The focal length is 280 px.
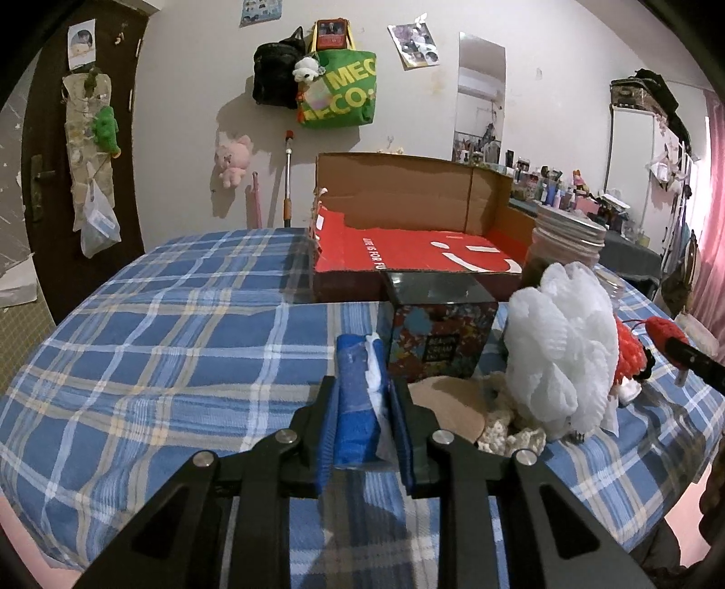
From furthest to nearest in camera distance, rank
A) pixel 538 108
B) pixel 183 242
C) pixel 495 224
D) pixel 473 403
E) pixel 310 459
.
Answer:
pixel 538 108, pixel 495 224, pixel 183 242, pixel 473 403, pixel 310 459

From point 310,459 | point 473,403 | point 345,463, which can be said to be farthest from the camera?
point 473,403

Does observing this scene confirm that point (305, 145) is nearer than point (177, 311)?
No

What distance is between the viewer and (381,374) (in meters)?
0.12

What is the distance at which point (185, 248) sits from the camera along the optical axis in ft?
1.32

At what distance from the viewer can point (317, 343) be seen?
8.38 inches

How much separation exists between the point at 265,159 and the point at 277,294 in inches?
47.04

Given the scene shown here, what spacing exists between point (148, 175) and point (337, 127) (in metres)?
1.07

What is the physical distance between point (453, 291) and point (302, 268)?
0.21 m

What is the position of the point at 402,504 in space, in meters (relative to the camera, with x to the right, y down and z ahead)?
(0.019, 0.092, 0.111)

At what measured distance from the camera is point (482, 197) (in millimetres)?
469

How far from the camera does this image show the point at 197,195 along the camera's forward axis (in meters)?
1.17

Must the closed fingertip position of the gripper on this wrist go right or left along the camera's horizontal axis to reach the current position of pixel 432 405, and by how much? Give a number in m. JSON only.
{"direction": "right", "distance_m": 0.040}

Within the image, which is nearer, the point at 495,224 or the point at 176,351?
the point at 176,351

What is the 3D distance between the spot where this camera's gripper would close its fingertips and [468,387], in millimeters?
72

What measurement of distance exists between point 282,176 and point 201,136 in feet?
1.67

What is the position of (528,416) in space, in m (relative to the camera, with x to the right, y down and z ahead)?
(0.090, 0.056, 0.126)

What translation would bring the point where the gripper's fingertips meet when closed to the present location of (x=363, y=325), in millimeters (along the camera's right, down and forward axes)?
(0, -25, 104)

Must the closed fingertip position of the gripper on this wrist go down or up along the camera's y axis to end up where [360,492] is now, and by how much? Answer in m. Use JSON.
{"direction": "down", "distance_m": 0.052}

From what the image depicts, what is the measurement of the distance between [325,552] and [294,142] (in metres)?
1.41

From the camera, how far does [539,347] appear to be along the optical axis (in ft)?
0.38

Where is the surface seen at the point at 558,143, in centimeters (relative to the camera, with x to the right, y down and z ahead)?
(121.7, -106.6, 115.8)

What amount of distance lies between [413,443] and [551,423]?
97 mm

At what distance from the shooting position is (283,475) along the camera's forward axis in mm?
66

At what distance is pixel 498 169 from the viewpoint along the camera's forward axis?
47.96 inches

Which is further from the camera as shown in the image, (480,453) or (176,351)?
(176,351)

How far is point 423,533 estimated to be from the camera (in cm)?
9.7
